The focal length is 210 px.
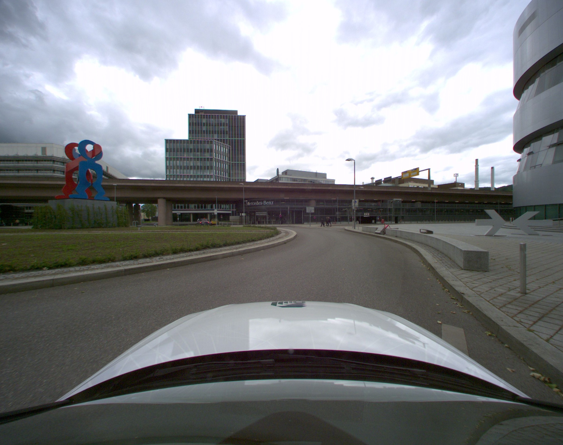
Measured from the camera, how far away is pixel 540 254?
733 centimetres

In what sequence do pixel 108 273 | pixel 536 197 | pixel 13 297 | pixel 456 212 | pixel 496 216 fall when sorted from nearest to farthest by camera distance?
pixel 13 297 < pixel 108 273 < pixel 496 216 < pixel 536 197 < pixel 456 212

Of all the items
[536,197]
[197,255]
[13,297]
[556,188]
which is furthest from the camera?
[536,197]

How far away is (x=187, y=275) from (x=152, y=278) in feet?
2.65

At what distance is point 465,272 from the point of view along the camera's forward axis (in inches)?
213

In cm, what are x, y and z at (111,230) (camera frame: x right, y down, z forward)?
(-1280, 71, 1553)

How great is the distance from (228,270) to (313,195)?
6135cm

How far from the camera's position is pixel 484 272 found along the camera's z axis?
17.2 ft

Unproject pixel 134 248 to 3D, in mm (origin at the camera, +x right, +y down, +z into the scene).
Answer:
(-5965, 1078, 8315)

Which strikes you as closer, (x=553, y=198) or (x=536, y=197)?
(x=553, y=198)

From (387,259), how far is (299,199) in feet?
199

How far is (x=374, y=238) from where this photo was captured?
51.6ft

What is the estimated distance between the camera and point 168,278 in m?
5.43

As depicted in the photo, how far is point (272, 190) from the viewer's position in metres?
63.4

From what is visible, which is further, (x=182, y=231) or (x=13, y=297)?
(x=182, y=231)

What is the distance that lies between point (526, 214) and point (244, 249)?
21.7 metres

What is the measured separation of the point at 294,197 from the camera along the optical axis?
64499 millimetres

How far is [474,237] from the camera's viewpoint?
1319 cm

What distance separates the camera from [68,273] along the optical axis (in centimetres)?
541

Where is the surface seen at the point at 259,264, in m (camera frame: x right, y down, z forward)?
(-0.85, 1.41, 6.89)

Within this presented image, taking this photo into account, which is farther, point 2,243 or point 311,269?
point 2,243

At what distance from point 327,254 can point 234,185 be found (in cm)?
5224

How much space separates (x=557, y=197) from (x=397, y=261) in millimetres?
58993
